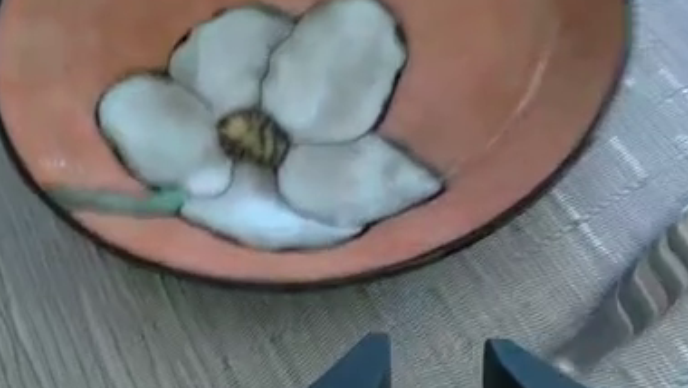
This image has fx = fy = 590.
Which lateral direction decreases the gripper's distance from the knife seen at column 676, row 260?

right

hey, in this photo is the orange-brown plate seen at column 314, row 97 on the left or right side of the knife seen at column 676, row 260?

left

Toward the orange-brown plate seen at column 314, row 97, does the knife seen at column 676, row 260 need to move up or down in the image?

up

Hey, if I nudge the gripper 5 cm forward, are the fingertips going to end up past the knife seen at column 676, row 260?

nope

